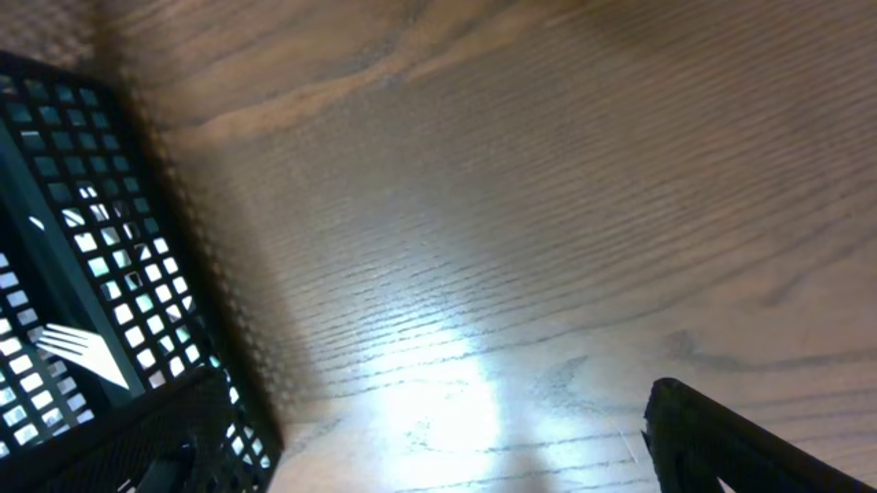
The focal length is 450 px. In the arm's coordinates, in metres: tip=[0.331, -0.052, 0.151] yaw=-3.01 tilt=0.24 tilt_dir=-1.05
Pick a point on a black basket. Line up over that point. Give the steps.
Black basket: pixel (102, 269)
Spot straight below the gripper: (462, 247)
Offset right in the image ≈ -0.164 m
Offset up in the image ≈ 0.000 m
Image right, in the arm's axes = (cos(yaw), sin(yaw)) = (cos(-3.01), sin(-3.01)) = (-0.991, -0.131)
Image up, in the arm's axes = (-sin(yaw), cos(yaw)) = (0.131, -0.991)
Move = offset right · image right + offset up · image up = -0.164 · (-0.991, -0.131) + 0.000 · (0.131, -0.991) = (0.163, 0.021) m
Goal = tip + move = (0.331, -0.052) + (0.163, 0.021) = (0.494, -0.031) m
Length of the move = √(0.163² + 0.021²) = 0.164 m
Lined up before the move (within 0.02 m)? 0.164 ≥ 0.02, so no
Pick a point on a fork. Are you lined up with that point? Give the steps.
Fork: pixel (77, 344)
Spot straight below the gripper: (462, 247)
Offset right in the image ≈ -0.238 m
Offset up in the image ≈ -0.064 m
Image right, in the arm's axes = (cos(yaw), sin(yaw)) = (cos(-3.01), sin(-3.01)) = (-0.991, -0.131)
Image up, in the arm's axes = (-sin(yaw), cos(yaw)) = (0.131, -0.991)
Move = offset right · image right + offset up · image up = -0.238 · (-0.991, -0.131) + (-0.064) · (0.131, -0.991) = (0.227, 0.095) m
Goal = tip + move = (0.331, -0.052) + (0.227, 0.095) = (0.558, 0.043) m
Length of the move = √(0.227² + 0.095²) = 0.246 m
Lined up (within 0.02 m)? 0.246 ≥ 0.02, so no
